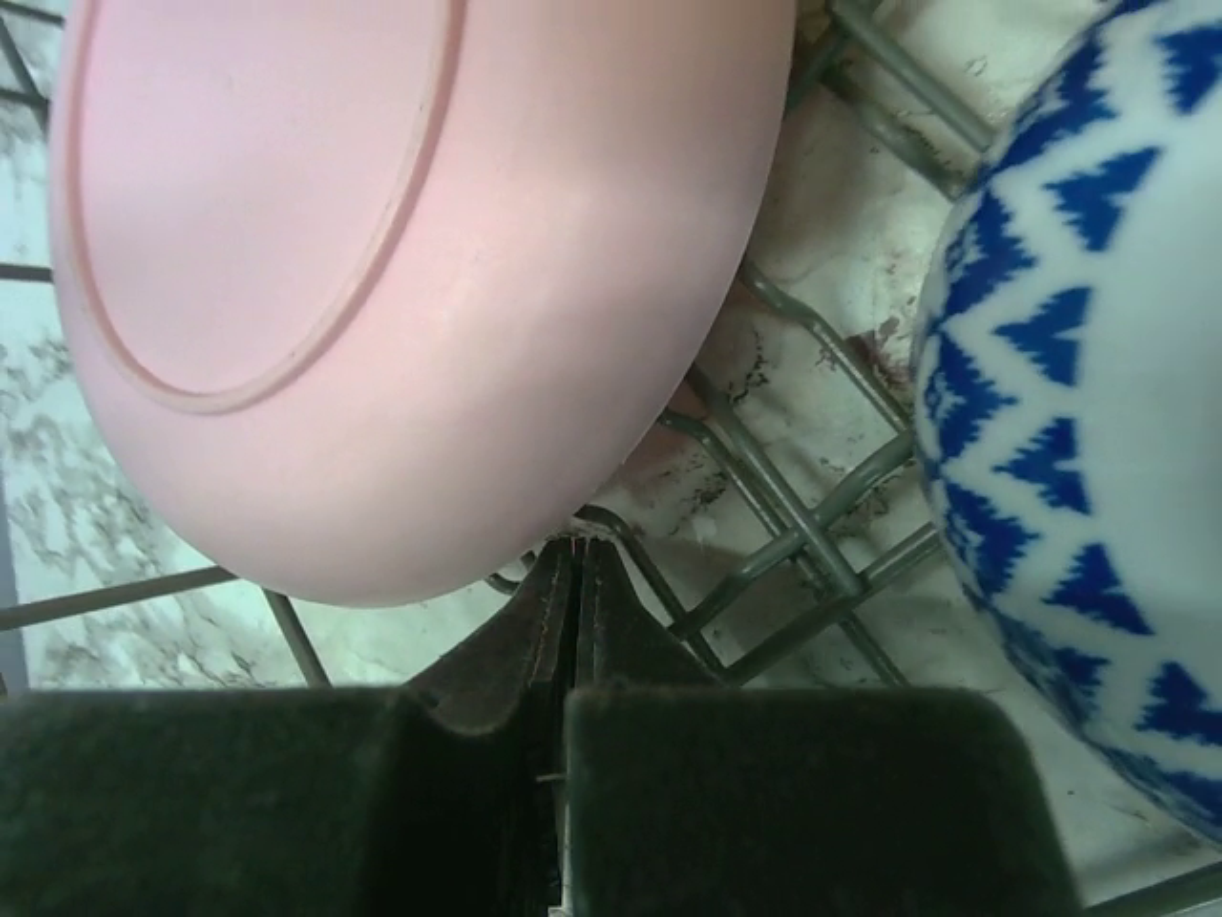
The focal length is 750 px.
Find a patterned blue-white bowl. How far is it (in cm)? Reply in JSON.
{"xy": [1066, 358], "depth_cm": 6.4}
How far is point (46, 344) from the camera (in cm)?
37.3
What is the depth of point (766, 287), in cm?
13.8
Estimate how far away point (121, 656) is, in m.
0.360
